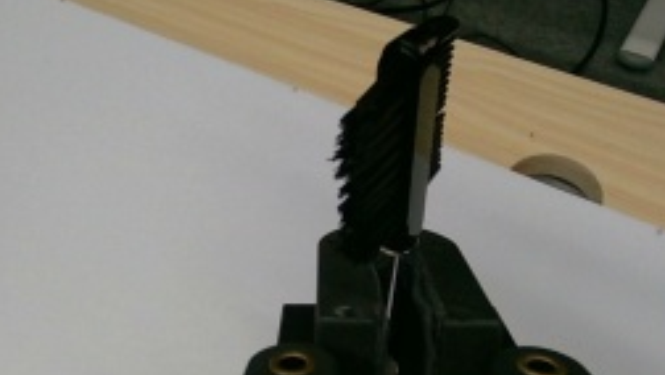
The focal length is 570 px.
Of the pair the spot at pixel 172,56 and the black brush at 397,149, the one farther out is the spot at pixel 172,56.
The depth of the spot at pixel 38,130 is thirty-three centimetres.
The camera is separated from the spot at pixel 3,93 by thirty-five centimetres.
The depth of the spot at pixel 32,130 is thirty-three centimetres.
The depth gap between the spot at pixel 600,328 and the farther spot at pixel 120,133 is nine centimetres.
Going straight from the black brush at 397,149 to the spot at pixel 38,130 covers thirty-one centimetres.
